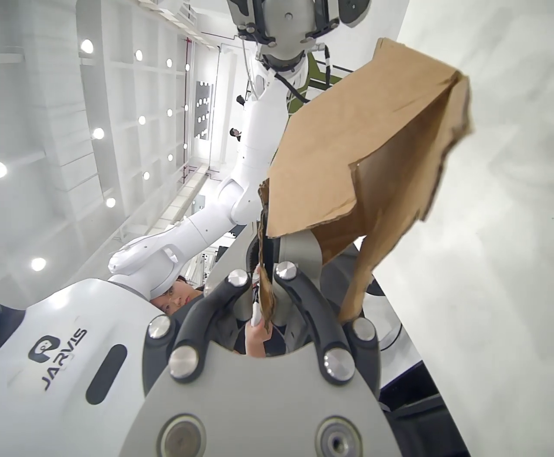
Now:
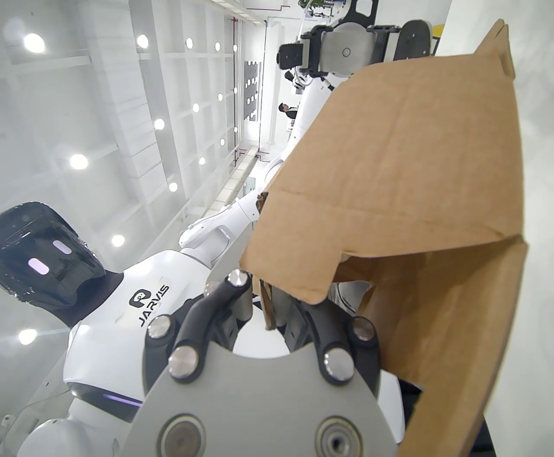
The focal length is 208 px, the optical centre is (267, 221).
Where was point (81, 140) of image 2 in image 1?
[0, 146]
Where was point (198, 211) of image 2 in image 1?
[139, 230]
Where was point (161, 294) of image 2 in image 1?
[75, 342]
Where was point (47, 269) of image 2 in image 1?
out of view
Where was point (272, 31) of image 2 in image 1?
[225, 57]
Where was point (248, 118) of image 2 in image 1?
[199, 136]
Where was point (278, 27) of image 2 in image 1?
[231, 55]
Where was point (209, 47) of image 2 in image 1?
[160, 62]
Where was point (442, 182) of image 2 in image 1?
moved
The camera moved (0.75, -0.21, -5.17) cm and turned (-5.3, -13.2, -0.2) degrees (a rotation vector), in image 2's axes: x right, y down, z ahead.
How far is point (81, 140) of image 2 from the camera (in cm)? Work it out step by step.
In image 1: (0, 146)
Lens distortion: too large to triangulate
Depth ~ 340.3 cm
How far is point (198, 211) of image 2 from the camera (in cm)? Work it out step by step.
In image 1: (139, 230)
Lens distortion: small
Corrected for the turn = (139, 230) rotated by (5.3, 13.2, 0.2) degrees = (198, 210)
Parallax in y = 210 - 211 = -1 px, too small to triangulate
Depth ~ 600.7 cm
